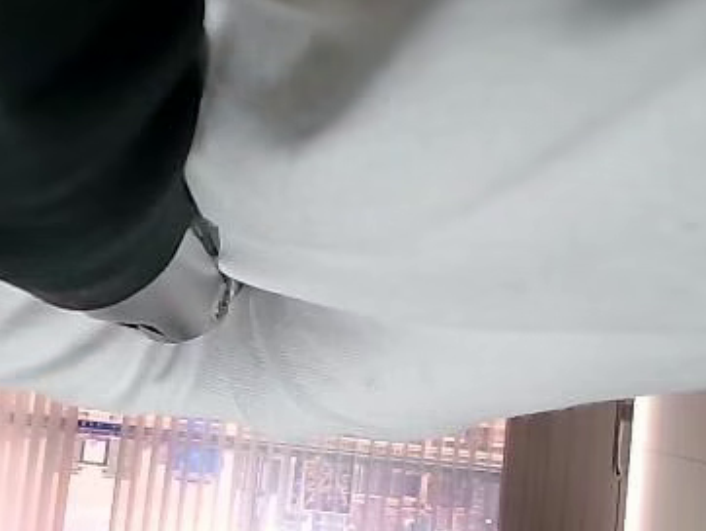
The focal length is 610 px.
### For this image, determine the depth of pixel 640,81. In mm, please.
94 millimetres.

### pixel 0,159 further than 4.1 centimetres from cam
Yes.

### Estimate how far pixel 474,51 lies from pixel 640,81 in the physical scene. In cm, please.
2.2 centimetres.

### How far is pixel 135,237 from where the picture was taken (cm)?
9.3 centimetres.

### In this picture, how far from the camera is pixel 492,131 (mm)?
96 millimetres.

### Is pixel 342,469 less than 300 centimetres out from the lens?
Yes.

